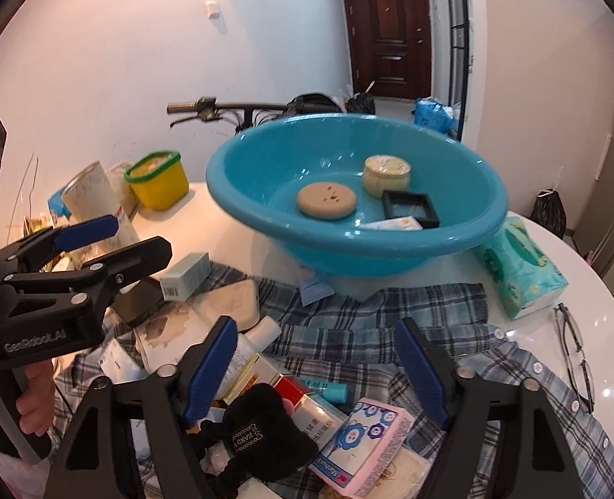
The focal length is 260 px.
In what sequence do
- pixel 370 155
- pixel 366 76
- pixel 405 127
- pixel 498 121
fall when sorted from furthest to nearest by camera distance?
pixel 366 76 → pixel 498 121 → pixel 370 155 → pixel 405 127

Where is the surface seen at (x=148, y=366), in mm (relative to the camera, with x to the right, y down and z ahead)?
(-137, 99, 171)

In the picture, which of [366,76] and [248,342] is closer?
[248,342]

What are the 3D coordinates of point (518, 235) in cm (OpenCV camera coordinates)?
(24.5, -1.7, 21.9)

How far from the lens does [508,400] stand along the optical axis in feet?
0.168

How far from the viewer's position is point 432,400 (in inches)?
2.61

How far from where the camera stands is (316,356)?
21.4 centimetres

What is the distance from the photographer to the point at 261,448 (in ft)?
0.373

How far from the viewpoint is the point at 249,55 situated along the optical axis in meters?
1.109

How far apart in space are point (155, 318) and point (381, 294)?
0.785 feet

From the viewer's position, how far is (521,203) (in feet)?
3.695

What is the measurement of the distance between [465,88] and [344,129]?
1.995 m

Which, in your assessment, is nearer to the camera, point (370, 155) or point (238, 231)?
point (238, 231)

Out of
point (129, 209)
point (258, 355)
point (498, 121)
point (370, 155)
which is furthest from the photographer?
point (498, 121)

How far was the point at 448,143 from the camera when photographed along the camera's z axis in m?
0.307

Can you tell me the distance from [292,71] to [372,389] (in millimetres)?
2048

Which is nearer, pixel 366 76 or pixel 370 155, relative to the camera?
pixel 370 155

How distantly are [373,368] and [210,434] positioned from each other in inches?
5.60

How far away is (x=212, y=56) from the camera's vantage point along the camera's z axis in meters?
0.885

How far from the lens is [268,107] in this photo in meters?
0.605

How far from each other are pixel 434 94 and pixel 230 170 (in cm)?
371.6

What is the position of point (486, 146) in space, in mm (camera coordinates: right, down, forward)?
(944, -551, 1022)

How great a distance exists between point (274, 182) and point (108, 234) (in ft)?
0.792
